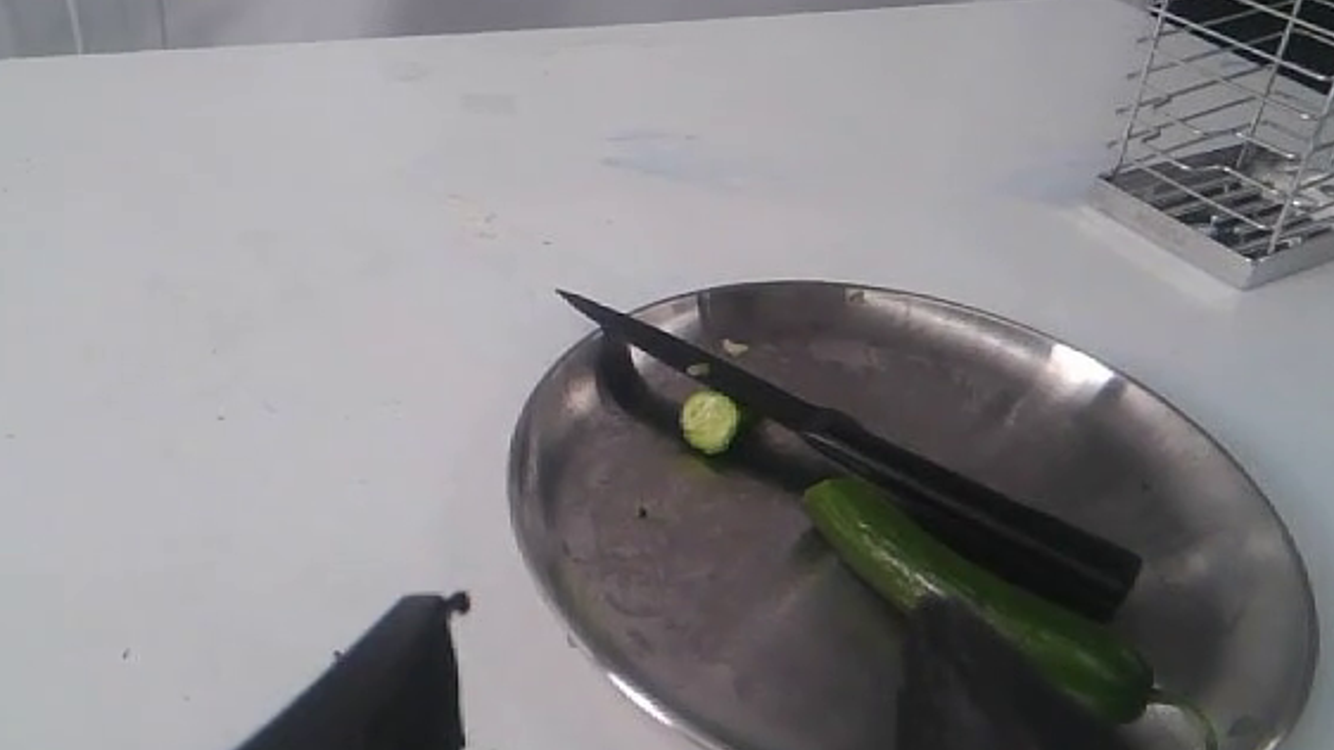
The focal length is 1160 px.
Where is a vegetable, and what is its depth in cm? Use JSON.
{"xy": [874, 535], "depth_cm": 34.1}
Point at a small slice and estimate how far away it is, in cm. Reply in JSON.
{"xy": [708, 421], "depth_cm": 39.4}
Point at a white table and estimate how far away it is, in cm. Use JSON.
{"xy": [221, 323], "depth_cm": 43.9}
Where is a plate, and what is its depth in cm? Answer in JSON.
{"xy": [1195, 490], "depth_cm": 38.6}
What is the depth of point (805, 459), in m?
0.395
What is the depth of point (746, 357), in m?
0.445
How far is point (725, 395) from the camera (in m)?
0.399
